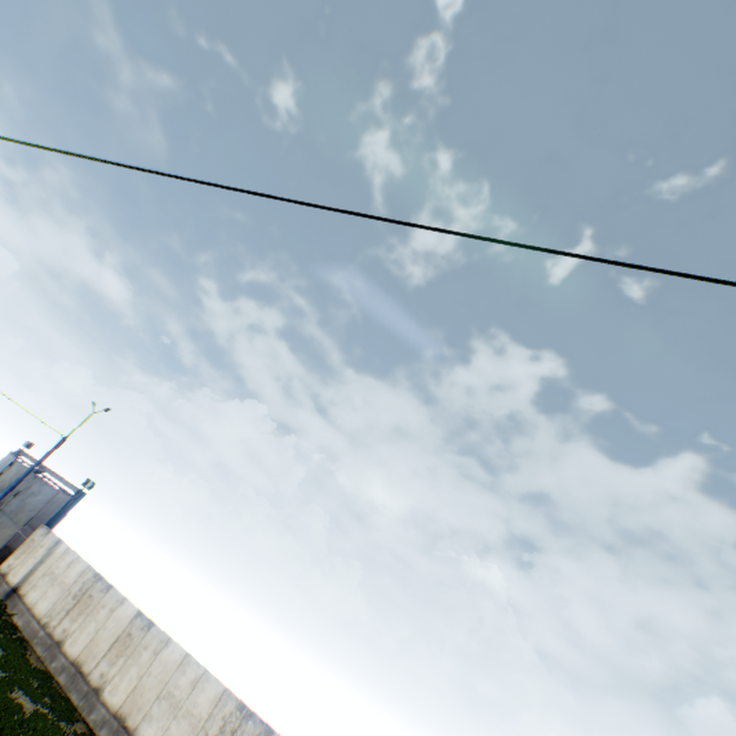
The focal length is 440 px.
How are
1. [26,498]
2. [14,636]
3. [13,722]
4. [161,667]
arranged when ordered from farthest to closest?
[26,498] > [14,636] > [161,667] > [13,722]

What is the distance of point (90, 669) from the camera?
1717cm

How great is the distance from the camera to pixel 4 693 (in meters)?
13.6

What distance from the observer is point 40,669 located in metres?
17.3

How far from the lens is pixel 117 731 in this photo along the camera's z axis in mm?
15017

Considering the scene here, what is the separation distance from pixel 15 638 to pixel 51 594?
235cm

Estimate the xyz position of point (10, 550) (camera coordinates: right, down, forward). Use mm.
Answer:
(-20436, 10544, 24161)

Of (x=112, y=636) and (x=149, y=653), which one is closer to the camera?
(x=149, y=653)

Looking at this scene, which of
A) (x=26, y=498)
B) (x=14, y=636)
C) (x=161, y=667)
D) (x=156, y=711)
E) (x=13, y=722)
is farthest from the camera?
(x=26, y=498)

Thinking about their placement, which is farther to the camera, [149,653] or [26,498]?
[26,498]

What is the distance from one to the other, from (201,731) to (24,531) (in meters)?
18.4

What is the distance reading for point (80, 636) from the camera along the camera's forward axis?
18.5 metres

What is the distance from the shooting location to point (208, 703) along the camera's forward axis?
48.5 ft

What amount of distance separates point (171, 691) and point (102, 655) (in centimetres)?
423

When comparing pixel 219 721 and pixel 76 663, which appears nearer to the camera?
pixel 219 721

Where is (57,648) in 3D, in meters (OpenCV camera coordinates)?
(-13.61, 12.34, 18.33)

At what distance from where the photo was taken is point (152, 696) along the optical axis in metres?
15.6

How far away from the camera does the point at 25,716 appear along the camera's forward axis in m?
13.0

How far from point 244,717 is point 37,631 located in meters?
12.2

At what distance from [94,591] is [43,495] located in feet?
35.2

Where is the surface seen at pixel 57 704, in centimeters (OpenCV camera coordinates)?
(-1141, 1242, 1526)

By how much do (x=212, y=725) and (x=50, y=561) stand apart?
14.2 meters

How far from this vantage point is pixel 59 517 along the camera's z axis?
25.4 m
